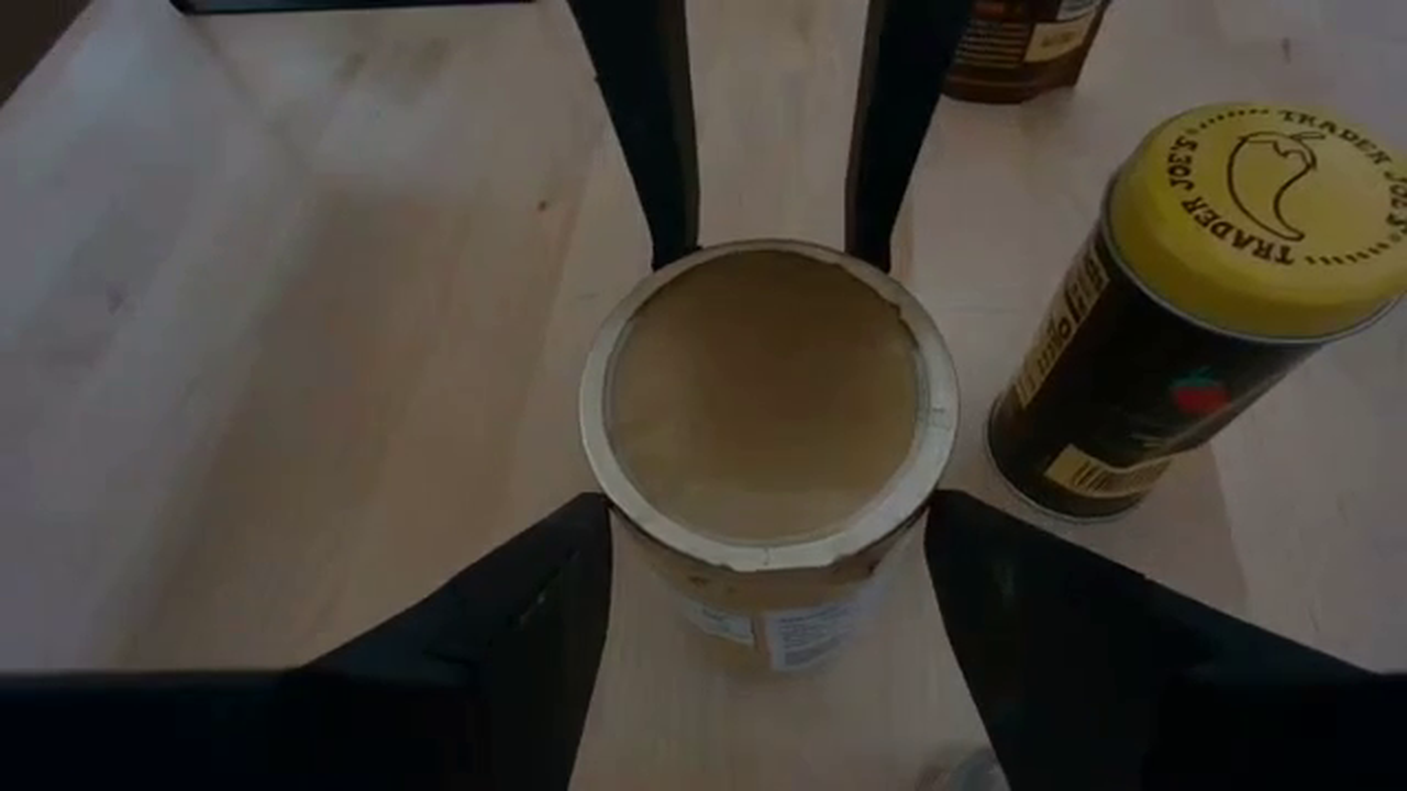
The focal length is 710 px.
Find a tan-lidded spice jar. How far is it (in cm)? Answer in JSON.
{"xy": [1238, 266], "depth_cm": 11.7}
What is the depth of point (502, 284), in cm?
26.9
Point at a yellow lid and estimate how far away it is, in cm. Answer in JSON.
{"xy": [1258, 201], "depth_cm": 12.0}
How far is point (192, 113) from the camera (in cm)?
34.0
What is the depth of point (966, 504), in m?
0.099
